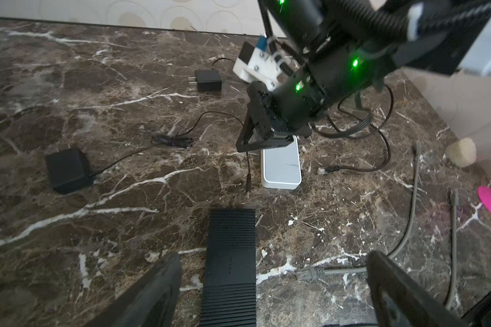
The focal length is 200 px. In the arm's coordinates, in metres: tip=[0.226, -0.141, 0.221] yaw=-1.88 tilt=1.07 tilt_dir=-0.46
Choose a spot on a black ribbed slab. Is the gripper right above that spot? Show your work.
Black ribbed slab: at (231, 265)
Going straight down, the gripper lands at: (231, 281)
Offset right in the picture ≈ -0.002 m
Offset up in the picture ≈ 0.017 m
Picture right, in the arm's axes = (cos(yaw), sin(yaw)) = (cos(-1.88), sin(-1.88)) = (-0.304, -0.953)
Picture up, in the arm's axes = (-sin(yaw), cos(yaw)) = (0.953, -0.304)
Move = offset right · picture right + offset up · picture up = -0.002 · (-0.304, -0.953) + 0.017 · (0.953, -0.304) = (0.017, -0.003) m
New position = tip + move = (0.226, -0.141) + (0.017, -0.003) = (0.243, -0.144) m
Distance to move = √(0.017² + (-0.003)²) = 0.017 m
Lined up (within 0.02 m)? 0.017 < 0.02, so yes
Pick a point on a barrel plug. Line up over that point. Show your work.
Barrel plug: at (247, 185)
Going straight down, the gripper lands at: (231, 281)
Offset right in the picture ≈ 0.015 m
Offset up in the picture ≈ 0.132 m
Picture right, in the arm's axes = (cos(yaw), sin(yaw)) = (cos(-1.88), sin(-1.88)) = (-0.304, -0.953)
Picture up, in the arm's axes = (-sin(yaw), cos(yaw)) = (0.953, -0.304)
Move = offset right · picture right + offset up · picture up = 0.015 · (-0.304, -0.953) + 0.132 · (0.953, -0.304) = (0.121, -0.054) m
New position = tip + move = (0.226, -0.141) + (0.121, -0.054) = (0.347, -0.195) m
Distance to move = √(0.121² + (-0.054)²) = 0.133 m
Already lined up (within 0.02 m)? 0.133 ≥ 0.02, so no
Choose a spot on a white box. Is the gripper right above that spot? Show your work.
White box: at (281, 171)
Going straight down, the gripper lands at: (231, 281)
Offset right in the picture ≈ 0.069 m
Offset up in the picture ≈ 0.154 m
Picture right, in the arm's axes = (cos(yaw), sin(yaw)) = (cos(-1.88), sin(-1.88)) = (-0.304, -0.953)
Picture up, in the arm's axes = (-sin(yaw), cos(yaw)) = (0.953, -0.304)
Move = offset right · picture right + offset up · picture up = 0.069 · (-0.304, -0.953) + 0.154 · (0.953, -0.304) = (0.126, -0.113) m
New position = tip + move = (0.226, -0.141) + (0.126, -0.113) = (0.352, -0.254) m
Distance to move = √(0.126² + (-0.113)²) = 0.169 m
Lined up (within 0.02 m)? 0.169 ≥ 0.02, so no
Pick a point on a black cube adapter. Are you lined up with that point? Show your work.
Black cube adapter: at (67, 171)
Going straight down, the gripper lands at: (231, 281)
Offset right in the picture ≈ -0.228 m
Offset up in the picture ≈ 0.117 m
Picture right, in the arm's axes = (cos(yaw), sin(yaw)) = (cos(-1.88), sin(-1.88)) = (-0.304, -0.953)
Picture up, in the arm's axes = (-sin(yaw), cos(yaw)) = (0.953, -0.304)
Move = offset right · picture right + offset up · picture up = -0.228 · (-0.304, -0.953) + 0.117 · (0.953, -0.304) = (0.181, 0.182) m
New position = tip + move = (0.226, -0.141) + (0.181, 0.182) = (0.407, 0.041) m
Distance to move = √(0.181² + 0.182²) = 0.257 m
Lined up (within 0.02 m)? 0.257 ≥ 0.02, so no
